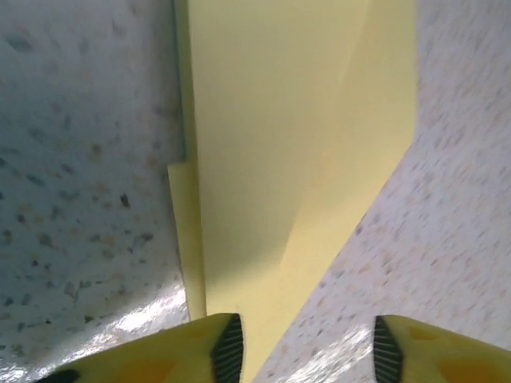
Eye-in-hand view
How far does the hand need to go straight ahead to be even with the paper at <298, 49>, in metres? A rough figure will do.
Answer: 0.06
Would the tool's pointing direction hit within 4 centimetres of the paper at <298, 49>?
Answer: Nope
